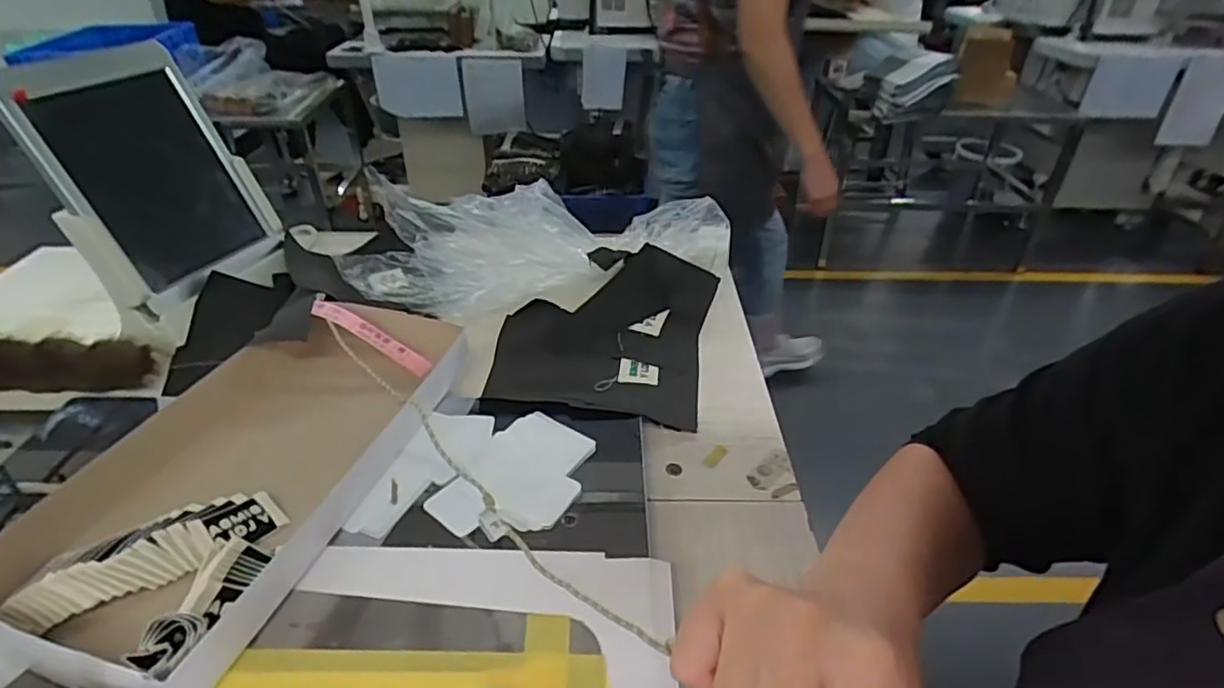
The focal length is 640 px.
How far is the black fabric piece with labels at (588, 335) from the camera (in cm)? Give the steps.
Edges: (499, 330), (699, 360)
Real size ≈ 18.6 cm
Apparent size = √((699 - 499)² + (360 - 330)²) = 202 px
Depth = focal length · real size / apparent size = 640 · 18.6 / 202 = 58.9 cm
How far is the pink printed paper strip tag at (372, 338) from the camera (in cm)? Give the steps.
Edges: (313, 302), (429, 371)
Real size ≈ 11.6 cm
Apparent size = √((429 - 313)² + (371 - 302)²) = 135 px
Depth = focal length · real size / apparent size = 640 · 11.6 / 135 = 55.0 cm
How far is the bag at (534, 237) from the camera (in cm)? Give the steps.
Edges: (384, 217), (729, 242)
Real size ≈ 35.2 cm
Apparent size = √((729 - 384)² + (242 - 217)²) = 346 px
Depth = focal length · real size / apparent size = 640 · 35.2 / 346 = 65.1 cm
